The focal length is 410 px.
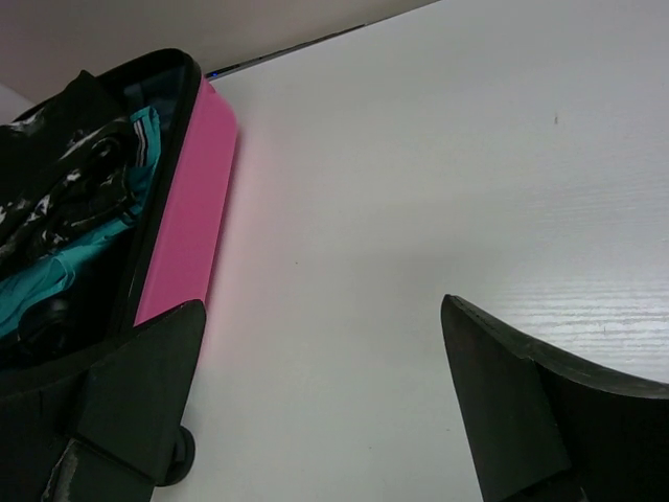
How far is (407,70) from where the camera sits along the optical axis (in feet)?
1.53

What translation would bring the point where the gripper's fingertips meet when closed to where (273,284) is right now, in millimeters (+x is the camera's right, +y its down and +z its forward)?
(-59, 12, 274)

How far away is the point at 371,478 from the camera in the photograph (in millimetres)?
306

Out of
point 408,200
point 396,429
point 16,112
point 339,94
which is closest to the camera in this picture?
point 396,429

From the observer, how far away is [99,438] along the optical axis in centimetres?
8.4

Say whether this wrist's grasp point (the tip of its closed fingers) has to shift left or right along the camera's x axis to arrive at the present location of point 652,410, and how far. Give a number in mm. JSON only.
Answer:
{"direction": "right", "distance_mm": 44}

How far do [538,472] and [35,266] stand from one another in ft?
1.62

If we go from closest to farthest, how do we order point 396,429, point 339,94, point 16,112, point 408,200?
point 396,429, point 408,200, point 339,94, point 16,112

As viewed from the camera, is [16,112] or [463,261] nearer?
[463,261]

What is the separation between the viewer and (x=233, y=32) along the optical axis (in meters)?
0.59

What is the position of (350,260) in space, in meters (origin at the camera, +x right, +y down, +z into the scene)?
(0.013, 0.006, 0.395)

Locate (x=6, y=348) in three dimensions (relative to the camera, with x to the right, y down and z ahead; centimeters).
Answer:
(-35.9, 10.3, 44.5)

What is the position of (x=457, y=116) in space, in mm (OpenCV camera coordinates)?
(120, -137, 409)

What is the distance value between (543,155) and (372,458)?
287mm

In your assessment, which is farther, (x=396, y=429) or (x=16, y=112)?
(x=16, y=112)

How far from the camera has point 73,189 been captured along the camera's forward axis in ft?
1.45

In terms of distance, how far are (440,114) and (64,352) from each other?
1.538 ft

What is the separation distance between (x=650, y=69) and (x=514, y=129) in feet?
0.37

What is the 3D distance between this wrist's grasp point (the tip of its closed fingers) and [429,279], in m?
0.22

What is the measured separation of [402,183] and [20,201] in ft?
1.31

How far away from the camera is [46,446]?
0.228 ft

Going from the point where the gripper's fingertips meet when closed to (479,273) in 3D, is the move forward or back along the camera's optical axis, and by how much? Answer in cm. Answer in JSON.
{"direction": "forward", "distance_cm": 18.7}

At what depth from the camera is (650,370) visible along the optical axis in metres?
0.26

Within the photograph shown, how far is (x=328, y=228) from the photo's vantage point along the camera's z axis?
0.42m

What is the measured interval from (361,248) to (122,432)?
0.31 m

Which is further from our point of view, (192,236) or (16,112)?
(16,112)

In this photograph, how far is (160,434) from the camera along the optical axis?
11.2 cm
